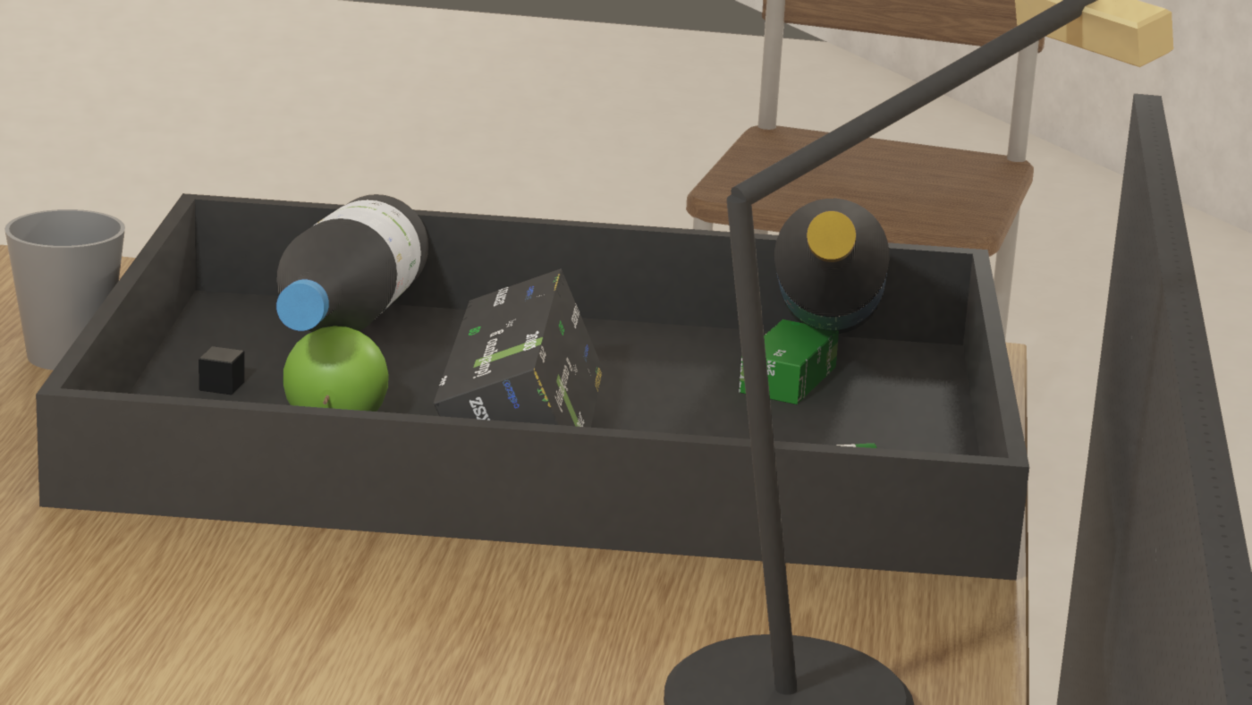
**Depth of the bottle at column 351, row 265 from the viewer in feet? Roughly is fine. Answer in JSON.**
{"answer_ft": 6}

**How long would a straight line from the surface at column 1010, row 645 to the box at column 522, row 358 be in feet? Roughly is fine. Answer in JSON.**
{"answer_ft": 1}

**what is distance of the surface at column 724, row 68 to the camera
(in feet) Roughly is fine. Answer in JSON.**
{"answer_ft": 20}

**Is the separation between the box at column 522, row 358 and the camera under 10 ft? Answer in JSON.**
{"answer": true}

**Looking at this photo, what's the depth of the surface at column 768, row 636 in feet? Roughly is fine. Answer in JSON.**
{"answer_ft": 5}

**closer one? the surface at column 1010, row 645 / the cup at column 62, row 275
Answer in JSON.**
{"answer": "surface at column 1010, row 645"}

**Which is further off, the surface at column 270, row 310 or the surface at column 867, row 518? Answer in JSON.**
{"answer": "surface at column 270, row 310"}

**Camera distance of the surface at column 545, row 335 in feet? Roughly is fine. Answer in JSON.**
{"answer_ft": 5}

